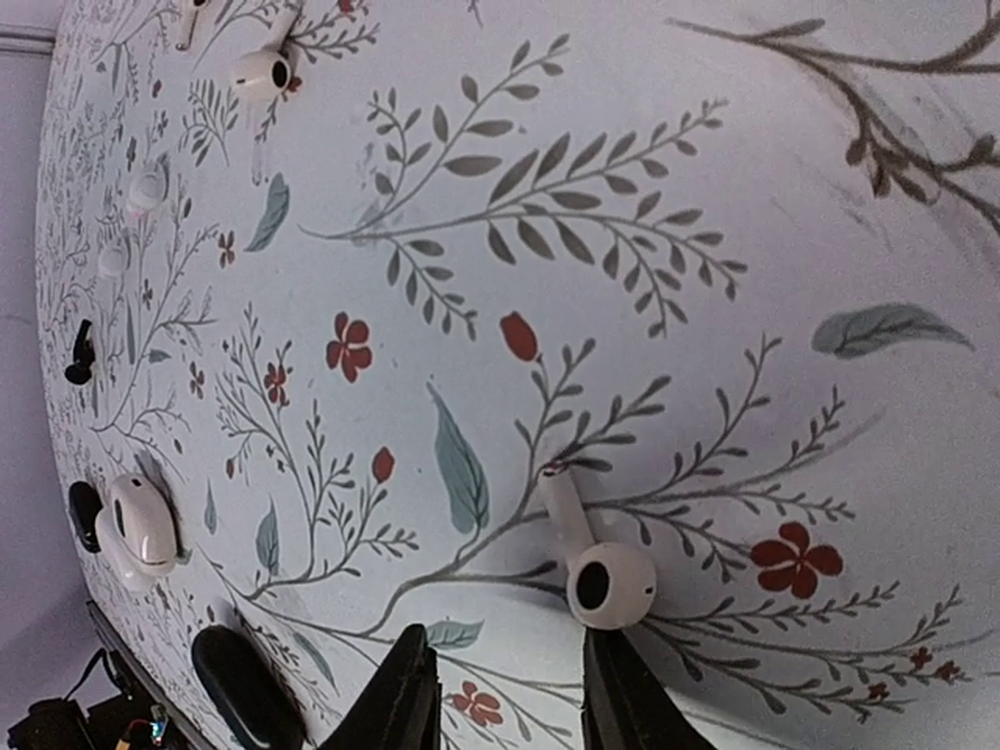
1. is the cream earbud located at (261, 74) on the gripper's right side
no
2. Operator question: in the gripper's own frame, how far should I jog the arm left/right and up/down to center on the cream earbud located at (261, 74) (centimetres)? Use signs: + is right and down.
(-7, -11)
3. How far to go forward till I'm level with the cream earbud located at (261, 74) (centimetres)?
8
